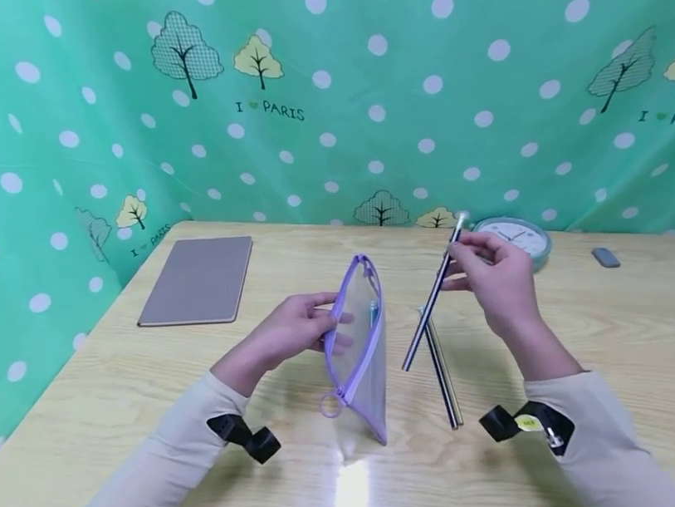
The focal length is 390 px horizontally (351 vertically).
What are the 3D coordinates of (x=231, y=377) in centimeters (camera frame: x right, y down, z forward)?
(-9.9, 12.8, 36.6)

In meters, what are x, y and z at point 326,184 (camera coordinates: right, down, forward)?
(-0.021, -0.137, 0.682)

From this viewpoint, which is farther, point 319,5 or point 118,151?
point 118,151

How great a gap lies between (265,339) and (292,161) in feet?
1.254

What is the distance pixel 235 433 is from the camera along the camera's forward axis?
357 millimetres

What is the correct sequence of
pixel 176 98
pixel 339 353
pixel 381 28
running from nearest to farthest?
1. pixel 339 353
2. pixel 381 28
3. pixel 176 98

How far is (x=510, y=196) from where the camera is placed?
0.676 meters

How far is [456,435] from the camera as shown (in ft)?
1.447

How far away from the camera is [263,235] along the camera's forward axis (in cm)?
73.5

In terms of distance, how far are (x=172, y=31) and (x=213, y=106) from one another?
4.74 inches

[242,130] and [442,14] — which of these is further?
[242,130]

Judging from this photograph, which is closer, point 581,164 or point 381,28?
point 381,28

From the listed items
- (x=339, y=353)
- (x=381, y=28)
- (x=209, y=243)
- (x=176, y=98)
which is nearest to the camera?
(x=339, y=353)

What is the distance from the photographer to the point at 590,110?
557mm

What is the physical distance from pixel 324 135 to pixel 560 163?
1.267ft

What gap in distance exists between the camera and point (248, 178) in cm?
69.2

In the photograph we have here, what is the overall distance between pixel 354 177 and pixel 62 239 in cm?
44.7

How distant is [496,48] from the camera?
0.492 m

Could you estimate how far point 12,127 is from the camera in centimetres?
45.3

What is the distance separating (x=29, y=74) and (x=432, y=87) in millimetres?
535

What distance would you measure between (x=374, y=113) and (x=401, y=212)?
0.700 ft

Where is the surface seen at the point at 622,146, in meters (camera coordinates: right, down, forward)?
(0.448, -0.186, 0.610)

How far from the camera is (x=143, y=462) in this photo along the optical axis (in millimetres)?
347
